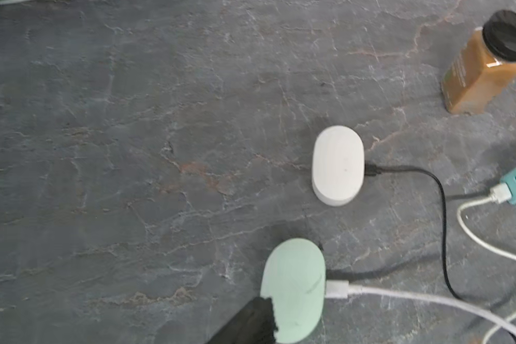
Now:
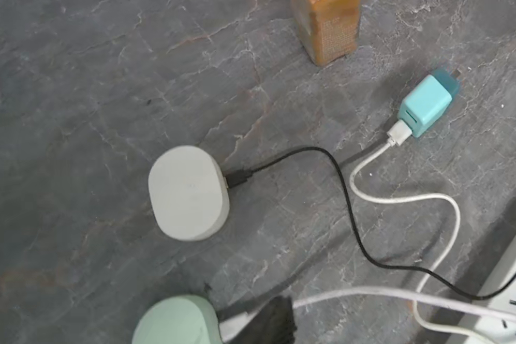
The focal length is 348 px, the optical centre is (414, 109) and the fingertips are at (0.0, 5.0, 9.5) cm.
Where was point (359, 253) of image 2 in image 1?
[442, 279]
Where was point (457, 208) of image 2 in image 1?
out of view
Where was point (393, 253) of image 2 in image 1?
[468, 293]
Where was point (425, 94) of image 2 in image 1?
out of view
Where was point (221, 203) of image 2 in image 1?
[360, 183]
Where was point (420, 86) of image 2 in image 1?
out of view
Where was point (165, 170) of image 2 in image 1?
[330, 139]
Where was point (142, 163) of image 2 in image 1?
[304, 127]
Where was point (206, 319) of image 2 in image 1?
[324, 270]
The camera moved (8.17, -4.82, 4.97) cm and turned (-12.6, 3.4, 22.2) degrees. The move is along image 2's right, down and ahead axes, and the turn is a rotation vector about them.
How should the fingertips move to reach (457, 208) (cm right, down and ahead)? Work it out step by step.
In image 1: out of view, so can't triangulate
Depth: about 26.9 cm
Right of the camera: about 3.3 cm
Down from the camera: about 7.1 cm
Offset = (right, down, depth) - fingertips = (3.3, 7.1, 26.9) - (0.0, 5.0, 9.5) = (3.3, 2.1, 17.4) cm
Would the fingertips close on that exact spot? no
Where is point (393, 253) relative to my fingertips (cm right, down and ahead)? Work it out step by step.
In image 1: (468, 293)
Lens distortion: small
Without the rotation = (468, 293) rotated by (12.6, -3.4, -22.2) degrees = (490, 178)
Disparity in x = 490 - 393 = 97 px
Pixels from centre = 490 - 414 = 76 px
Depth = (focal length * move right - pixels from centre * move ahead) / disparity = (348 * 8.17 - 76 * 4.97) / 97 = (2843.16 - 377.72) / 97 = 2465.44 / 97 = 25.4 cm
Right of the camera: about -1.6 cm
Down from the camera: about 9.8 cm
Offset = (right, down, depth) - fingertips = (-1.6, 9.8, 25.4) - (0.0, 5.0, 9.5) = (-1.6, 4.8, 15.9) cm
Would the fingertips close on that exact spot? no
